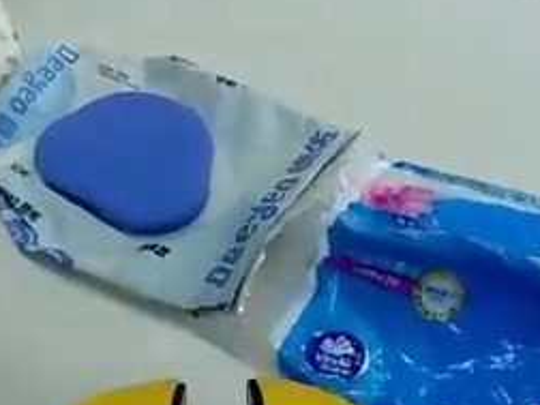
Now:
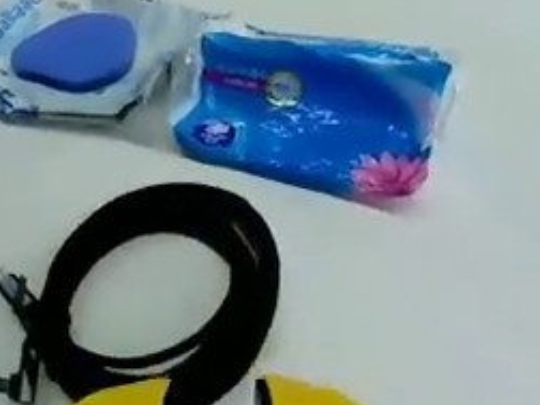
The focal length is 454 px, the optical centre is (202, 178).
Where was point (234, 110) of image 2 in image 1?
[366, 320]
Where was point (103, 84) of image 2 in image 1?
[167, 232]
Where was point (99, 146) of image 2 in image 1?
[164, 338]
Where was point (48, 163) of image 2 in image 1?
[88, 351]
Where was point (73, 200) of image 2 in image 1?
out of view
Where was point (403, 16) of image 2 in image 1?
out of view
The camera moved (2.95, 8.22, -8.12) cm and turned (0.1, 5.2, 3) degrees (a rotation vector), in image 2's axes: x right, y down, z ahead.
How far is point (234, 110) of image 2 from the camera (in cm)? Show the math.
In image 1: (366, 320)
Lens distortion: too large to triangulate
Depth by eye ≈ 23.1 cm
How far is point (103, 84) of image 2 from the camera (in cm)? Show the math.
In image 1: (167, 232)
Lens distortion: small
Corrected for the turn = (167, 232) rotated by (-0.1, -5.2, -3) degrees = (128, 236)
Disparity in y = 236 − 84 = 152 px
Pixels from centre = 236 − 178 = 58 px
Depth = (focal length × move down − pixels from centre × move ahead) / disparity = (454 × 8.22 − 58 × (-8.12)) / 152 = (3731.88 − (-470.96)) / 152 = 4202.84 / 152 = 27.7 cm
